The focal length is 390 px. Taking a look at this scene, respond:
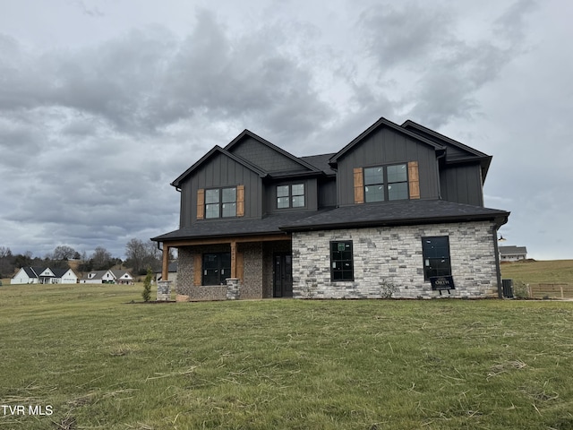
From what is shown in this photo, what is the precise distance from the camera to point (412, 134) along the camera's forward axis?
54.4 feet

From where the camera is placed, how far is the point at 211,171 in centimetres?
2041

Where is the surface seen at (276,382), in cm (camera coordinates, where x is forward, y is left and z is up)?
(480, 13, -206)

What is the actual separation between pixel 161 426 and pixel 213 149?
57.6 feet

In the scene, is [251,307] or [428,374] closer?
[428,374]

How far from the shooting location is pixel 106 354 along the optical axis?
6.78 meters

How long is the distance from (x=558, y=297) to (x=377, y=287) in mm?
7738

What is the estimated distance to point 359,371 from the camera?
16.7 feet

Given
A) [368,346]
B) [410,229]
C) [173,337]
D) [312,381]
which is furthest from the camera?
[410,229]

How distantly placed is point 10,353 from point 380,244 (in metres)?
11.5

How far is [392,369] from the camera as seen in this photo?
511 centimetres

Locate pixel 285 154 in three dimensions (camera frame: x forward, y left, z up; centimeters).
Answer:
(2028, 7, 316)

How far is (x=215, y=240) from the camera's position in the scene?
1780cm

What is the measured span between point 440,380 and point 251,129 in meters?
18.8

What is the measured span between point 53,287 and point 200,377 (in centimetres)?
6446

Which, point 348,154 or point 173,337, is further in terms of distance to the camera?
point 348,154

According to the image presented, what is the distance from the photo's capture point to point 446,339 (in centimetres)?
667

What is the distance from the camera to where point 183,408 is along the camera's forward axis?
4.00 metres

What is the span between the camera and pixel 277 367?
5410mm

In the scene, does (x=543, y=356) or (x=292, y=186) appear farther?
(x=292, y=186)

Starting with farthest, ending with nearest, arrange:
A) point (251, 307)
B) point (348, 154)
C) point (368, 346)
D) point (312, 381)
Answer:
point (348, 154) → point (251, 307) → point (368, 346) → point (312, 381)

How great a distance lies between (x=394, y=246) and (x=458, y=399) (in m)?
10.8

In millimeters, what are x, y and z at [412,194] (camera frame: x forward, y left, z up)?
(16641, -5395, 864)
